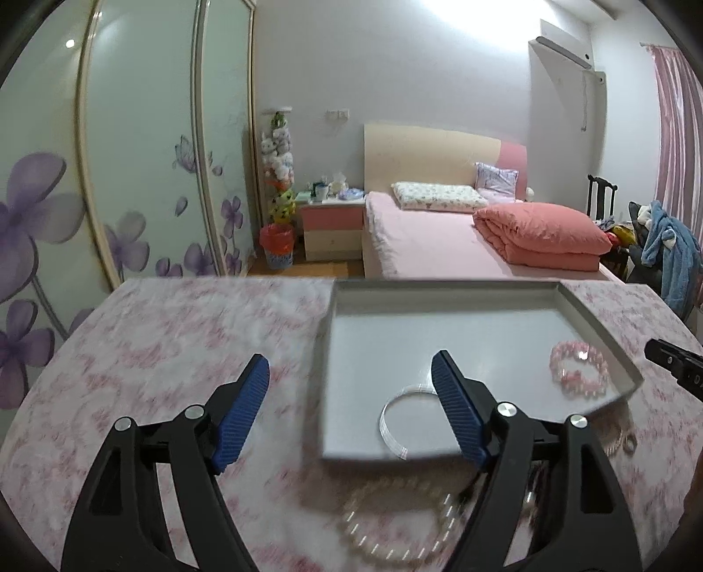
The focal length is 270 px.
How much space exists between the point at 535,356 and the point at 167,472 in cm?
35.8

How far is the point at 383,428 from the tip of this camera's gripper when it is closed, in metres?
0.092

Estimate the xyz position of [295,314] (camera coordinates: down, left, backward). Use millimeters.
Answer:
(33, 64, -310)

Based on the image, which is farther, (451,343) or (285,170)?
(285,170)

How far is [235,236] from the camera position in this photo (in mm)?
1707

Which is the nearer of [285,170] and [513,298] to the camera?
[513,298]

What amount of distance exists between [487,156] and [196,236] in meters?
2.208

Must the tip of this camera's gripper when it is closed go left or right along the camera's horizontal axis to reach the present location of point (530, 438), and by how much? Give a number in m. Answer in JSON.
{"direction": "right", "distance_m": 0.050}

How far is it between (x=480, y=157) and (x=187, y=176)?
210.8 centimetres

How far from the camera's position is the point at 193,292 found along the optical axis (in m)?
0.347

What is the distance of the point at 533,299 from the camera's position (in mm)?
312

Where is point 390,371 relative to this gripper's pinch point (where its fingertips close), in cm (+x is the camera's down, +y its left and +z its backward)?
(4.2, -3.6, -10.4)

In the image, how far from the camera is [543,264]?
1048 mm

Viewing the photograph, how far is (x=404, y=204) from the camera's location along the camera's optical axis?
5.545 ft

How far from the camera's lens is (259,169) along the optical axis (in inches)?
75.17

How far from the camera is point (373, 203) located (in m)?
1.811

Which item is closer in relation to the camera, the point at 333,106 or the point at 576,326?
the point at 576,326

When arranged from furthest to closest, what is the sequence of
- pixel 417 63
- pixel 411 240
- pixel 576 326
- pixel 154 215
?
pixel 417 63
pixel 411 240
pixel 154 215
pixel 576 326

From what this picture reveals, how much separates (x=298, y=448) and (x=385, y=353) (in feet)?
0.404

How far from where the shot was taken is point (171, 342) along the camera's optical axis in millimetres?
257

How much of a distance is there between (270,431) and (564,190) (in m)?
3.127

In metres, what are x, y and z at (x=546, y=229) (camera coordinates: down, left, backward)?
(-0.259, -0.897, -0.987)

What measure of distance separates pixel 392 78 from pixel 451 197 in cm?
107.8

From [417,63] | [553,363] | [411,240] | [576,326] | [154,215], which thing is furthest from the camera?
[417,63]

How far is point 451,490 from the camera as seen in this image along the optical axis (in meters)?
0.135

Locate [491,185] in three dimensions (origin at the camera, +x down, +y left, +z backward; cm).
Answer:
(-81.1, -114.3, -188.4)

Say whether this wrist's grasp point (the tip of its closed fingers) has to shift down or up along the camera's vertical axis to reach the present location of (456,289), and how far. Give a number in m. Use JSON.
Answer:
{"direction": "up", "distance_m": 0.030}
